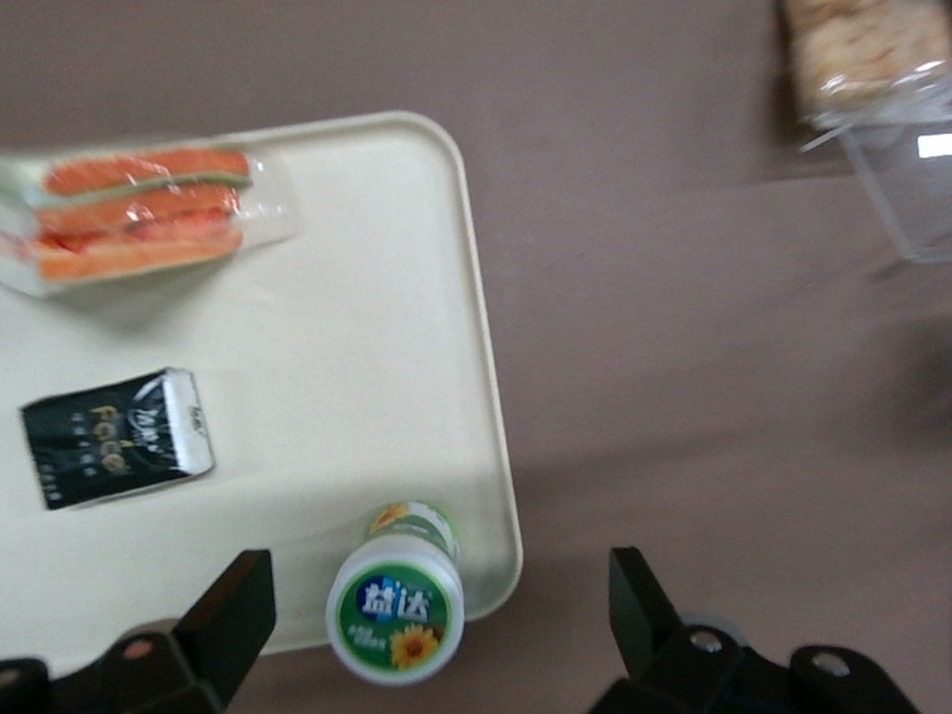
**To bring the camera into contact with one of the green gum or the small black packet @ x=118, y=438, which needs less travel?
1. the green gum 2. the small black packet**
1

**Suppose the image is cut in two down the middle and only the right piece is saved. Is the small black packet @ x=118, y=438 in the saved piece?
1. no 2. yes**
1

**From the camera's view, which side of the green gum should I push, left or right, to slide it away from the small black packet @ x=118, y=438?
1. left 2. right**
1

